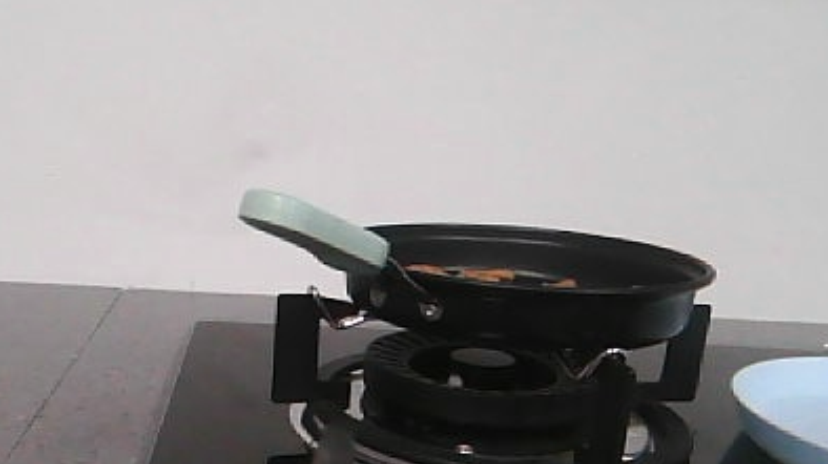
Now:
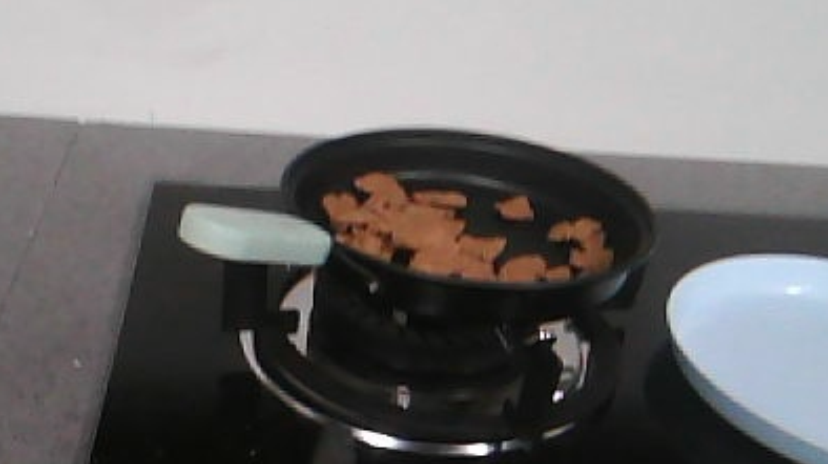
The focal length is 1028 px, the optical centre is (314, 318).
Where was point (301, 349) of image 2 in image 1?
[354, 416]
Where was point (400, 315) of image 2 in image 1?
[456, 380]
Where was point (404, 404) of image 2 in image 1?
[466, 453]
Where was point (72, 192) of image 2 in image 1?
[115, 331]
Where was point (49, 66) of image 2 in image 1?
[96, 235]
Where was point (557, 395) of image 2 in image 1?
[629, 458]
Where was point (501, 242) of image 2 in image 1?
hidden
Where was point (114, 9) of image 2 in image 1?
[160, 180]
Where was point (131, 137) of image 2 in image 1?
[172, 298]
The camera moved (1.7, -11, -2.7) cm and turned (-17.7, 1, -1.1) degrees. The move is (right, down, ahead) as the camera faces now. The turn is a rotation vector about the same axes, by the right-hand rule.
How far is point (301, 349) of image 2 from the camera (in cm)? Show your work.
Match in image 1: (354, 416)
Lens distortion: small
Corrected for the turn = (354, 416) rotated by (17.7, -1, 1.1) degrees = (338, 95)
Shift in y = 95 − 349 = -254 px
Pixels from centre = 95 − 318 = -223 px
Depth = (focal length × move down − pixels from centre × move ahead) / shift = (1028 × (-11) − (-223) × (-2.7)) / (-254) = (-11308 − 602.1) / (-254) = -11910.1 / (-254) = 46.9 cm
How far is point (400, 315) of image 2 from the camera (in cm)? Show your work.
Match in image 1: (456, 380)
Lens distortion: small
Corrected for the turn = (456, 380) rotated by (17.7, -1, 1.1) degrees = (443, 60)
Shift in y = 60 − 315 = -255 px
Pixels from centre = 60 − 318 = -258 px
Depth = (focal length × move down − pixels from centre × move ahead) / shift = (1028 × (-11) − (-258) × (-2.7)) / (-255) = (-11308 − 696.6) / (-255) = -12004.6 / (-255) = 47.1 cm
